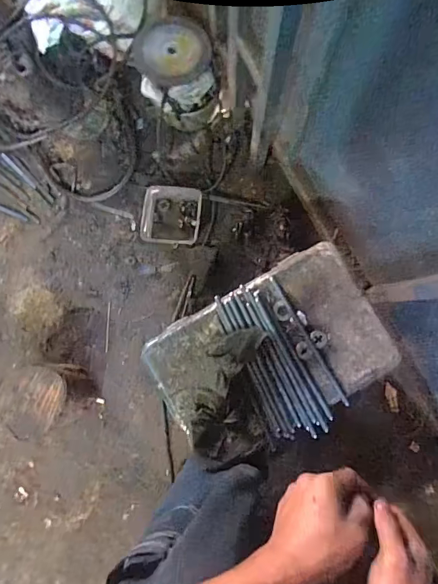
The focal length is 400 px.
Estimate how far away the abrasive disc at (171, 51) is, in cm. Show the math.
Opposite edges: (130, 52), (212, 52)
Real size: about 22.9 cm
Size in pixels = 212 - 130 = 82 px
Distance = focal length * real size / size in pixels = 400 * 22.9 / 82 = 111.7 cm
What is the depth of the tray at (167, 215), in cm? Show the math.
Opposite edges: (141, 215), (201, 215)
Real size: about 18.9 cm
Size in pixels = 201 - 141 = 60 px
Distance = focal length * real size / size in pixels = 400 * 18.9 / 60 = 126.0 cm
